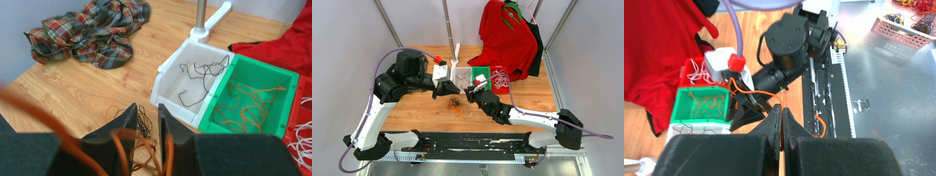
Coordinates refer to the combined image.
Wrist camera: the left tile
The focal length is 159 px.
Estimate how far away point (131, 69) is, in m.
0.468
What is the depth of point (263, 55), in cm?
38.8
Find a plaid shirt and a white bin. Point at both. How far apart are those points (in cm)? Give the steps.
Plaid shirt: pixel (92, 33), depth ≈ 47.0 cm
White bin: pixel (173, 78), depth ≈ 40.4 cm
Difference across the image ≈ 27.3 cm
Depth difference = 47.0 − 40.4 = 6.6 cm
Straight-line distance = √(difference across the image² + depth difference²) = √(27.3² + 6.6²) = 28.1 cm
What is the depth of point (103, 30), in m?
0.476
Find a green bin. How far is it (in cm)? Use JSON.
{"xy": [265, 68], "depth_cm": 32.2}
